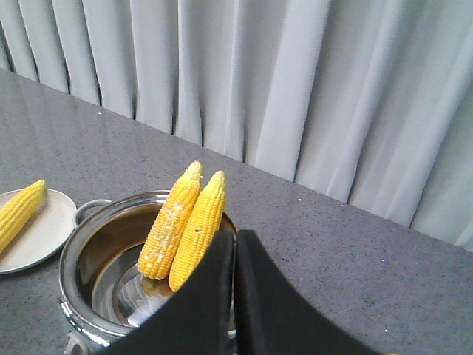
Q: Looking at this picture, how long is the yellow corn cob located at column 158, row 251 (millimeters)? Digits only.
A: 179
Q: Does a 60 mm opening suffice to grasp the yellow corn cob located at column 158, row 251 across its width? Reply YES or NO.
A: YES.
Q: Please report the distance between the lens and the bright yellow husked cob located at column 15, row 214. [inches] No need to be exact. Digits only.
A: 25
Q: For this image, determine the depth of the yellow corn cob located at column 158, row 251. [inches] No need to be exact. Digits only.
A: 21
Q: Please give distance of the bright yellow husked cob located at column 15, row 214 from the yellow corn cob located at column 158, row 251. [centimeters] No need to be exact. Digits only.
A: 30
